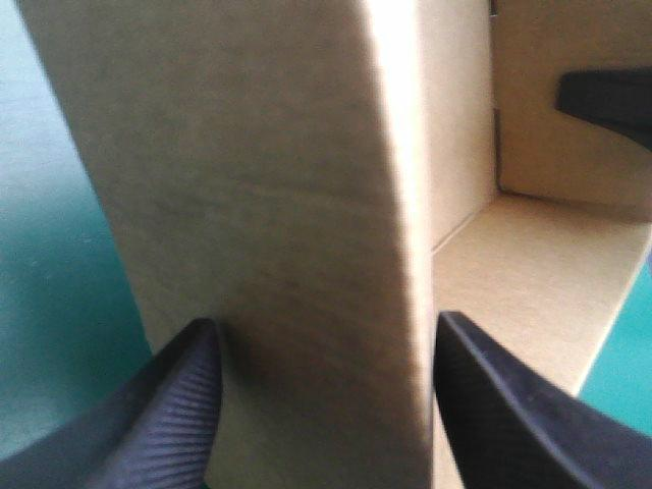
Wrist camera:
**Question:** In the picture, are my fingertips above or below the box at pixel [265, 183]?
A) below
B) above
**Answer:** A

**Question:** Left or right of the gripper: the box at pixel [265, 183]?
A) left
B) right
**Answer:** A

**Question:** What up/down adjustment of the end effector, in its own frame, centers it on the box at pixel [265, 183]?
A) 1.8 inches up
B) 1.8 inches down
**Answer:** A

